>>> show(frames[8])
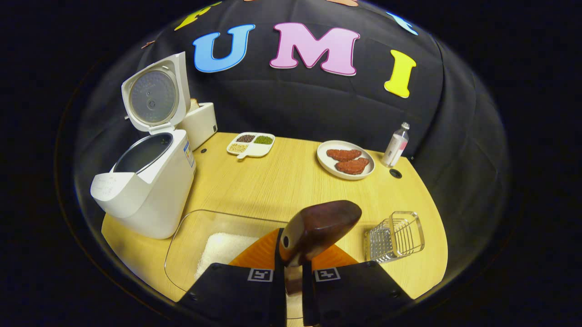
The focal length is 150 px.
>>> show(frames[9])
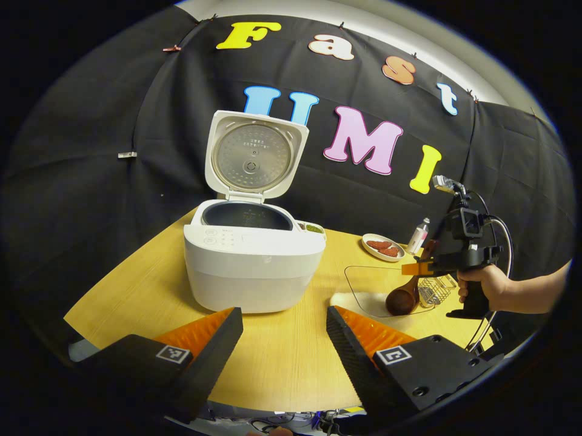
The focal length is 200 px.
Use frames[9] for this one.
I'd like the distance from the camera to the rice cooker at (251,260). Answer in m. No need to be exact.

Roughly 0.26 meters.

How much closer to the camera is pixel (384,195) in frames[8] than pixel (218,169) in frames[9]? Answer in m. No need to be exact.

0.10 meters.

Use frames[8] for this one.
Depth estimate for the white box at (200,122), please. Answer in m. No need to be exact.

Roughly 0.45 meters.

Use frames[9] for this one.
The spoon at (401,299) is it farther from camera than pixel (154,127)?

No.

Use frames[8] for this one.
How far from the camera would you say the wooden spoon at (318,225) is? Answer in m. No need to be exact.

Roughly 0.06 meters.

